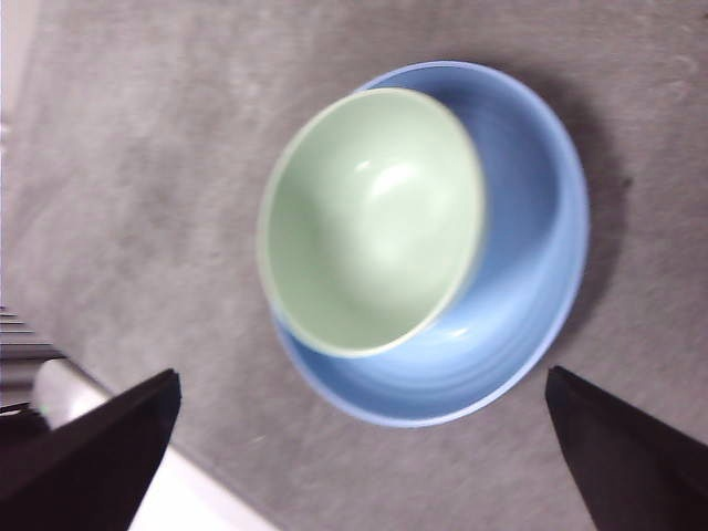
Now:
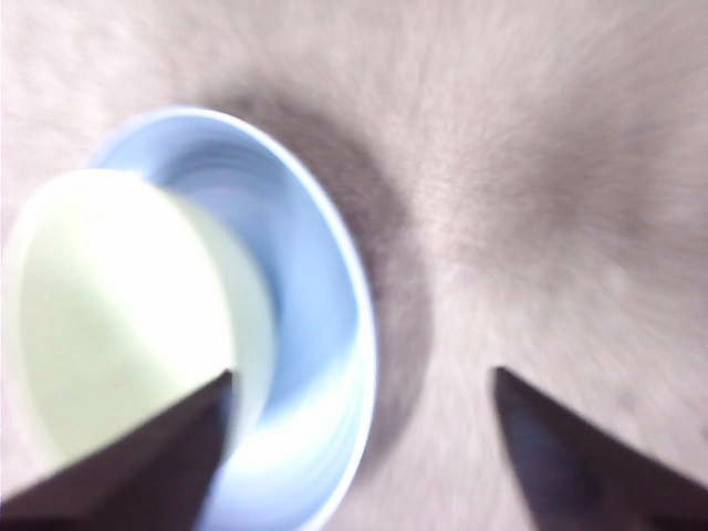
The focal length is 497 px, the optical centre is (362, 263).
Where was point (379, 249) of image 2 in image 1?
hidden
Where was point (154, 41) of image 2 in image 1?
[281, 18]
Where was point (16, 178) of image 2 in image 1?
[171, 124]
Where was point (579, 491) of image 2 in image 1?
on the gripper
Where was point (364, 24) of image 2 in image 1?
out of view
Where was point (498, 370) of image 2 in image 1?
on the gripper
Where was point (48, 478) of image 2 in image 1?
on the gripper
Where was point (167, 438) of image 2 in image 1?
on the gripper
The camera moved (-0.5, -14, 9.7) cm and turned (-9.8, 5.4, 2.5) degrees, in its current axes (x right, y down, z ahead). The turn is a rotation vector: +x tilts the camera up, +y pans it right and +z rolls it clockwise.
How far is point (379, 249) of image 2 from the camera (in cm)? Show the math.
In image 1: hidden, so can't triangulate
Depth ≈ 19.2 cm
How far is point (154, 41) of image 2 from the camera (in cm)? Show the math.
In image 1: (281, 18)
Lens distortion: small
Corrected for the turn = (281, 18) rotated by (9.8, -5.4, -2.5) degrees = (206, -101)
Parallax in y = -101 - 41 = -142 px
Pixels from centre = -101 - 263 = -364 px
Depth = (focal length × move down - pixels from centre × move ahead) / parallax = (497 × (-14) - (-364) × 9.7) / (-142) = (-6958 - (-3530.8)) / (-142) = -3427.2 / (-142) = 24.1 cm
